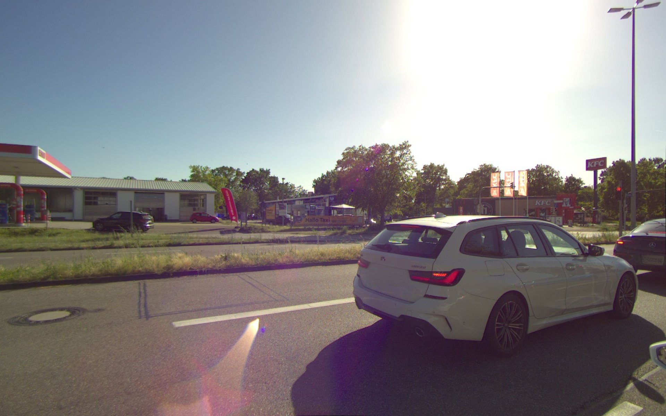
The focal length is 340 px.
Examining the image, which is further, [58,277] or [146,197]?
[146,197]

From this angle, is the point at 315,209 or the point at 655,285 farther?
the point at 315,209

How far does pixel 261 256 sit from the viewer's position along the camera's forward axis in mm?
9225

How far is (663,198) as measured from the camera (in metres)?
64.0

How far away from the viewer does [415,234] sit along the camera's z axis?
382 cm

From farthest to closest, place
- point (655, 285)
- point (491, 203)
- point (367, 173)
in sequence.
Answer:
point (491, 203) > point (367, 173) > point (655, 285)

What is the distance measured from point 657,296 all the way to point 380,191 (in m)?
24.6

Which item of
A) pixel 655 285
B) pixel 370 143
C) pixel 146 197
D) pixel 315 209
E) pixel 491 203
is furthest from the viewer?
pixel 491 203

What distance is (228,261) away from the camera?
8.52 metres

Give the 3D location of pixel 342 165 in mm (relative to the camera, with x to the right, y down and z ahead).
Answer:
(649, -4102, 32071)

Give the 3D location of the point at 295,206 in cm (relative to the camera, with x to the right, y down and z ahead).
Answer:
(-639, -56, 5485)

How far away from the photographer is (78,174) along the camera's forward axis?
5424 centimetres

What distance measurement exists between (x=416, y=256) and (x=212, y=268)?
6.03m

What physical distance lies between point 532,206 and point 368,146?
182ft

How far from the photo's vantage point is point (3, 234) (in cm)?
1874

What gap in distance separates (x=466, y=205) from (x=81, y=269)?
78.4 meters

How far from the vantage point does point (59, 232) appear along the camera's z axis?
77.5 feet

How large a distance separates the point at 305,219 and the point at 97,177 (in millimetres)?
39700

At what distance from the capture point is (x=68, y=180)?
47.6m

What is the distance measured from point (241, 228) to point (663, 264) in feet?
90.8

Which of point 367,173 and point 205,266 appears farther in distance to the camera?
point 367,173

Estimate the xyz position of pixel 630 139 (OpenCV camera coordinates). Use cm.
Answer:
(1881, -434, 2180)

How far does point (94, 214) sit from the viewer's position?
47.3 m
